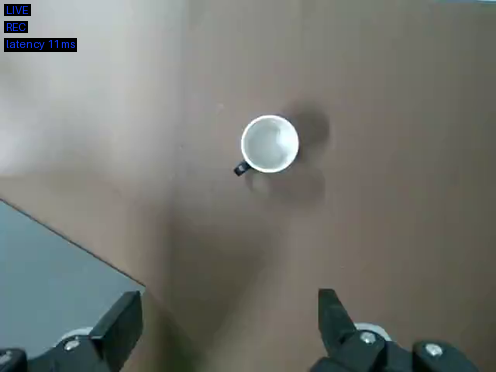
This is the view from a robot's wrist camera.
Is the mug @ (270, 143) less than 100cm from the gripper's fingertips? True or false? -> true
